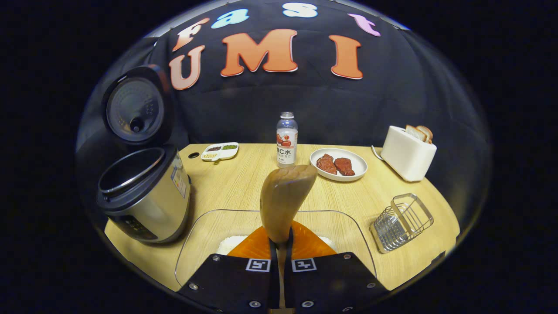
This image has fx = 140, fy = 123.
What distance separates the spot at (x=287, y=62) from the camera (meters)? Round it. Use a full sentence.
The distance between the lens and the spot at (x=287, y=62) is 0.47 meters.
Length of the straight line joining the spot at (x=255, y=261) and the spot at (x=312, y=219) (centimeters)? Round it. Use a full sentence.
The straight-line distance between the spot at (x=255, y=261) and the spot at (x=312, y=219) is 23 centimeters.
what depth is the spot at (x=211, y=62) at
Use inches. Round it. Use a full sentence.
The range from the camera to the spot at (x=211, y=62) is 18 inches.
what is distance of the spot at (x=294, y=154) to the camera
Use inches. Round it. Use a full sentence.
The spot at (x=294, y=154) has a depth from the camera of 17 inches.
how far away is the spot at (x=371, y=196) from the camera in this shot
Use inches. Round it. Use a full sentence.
From where the picture was taken, the spot at (x=371, y=196) is about 12 inches away.
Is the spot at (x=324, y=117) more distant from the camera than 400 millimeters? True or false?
True
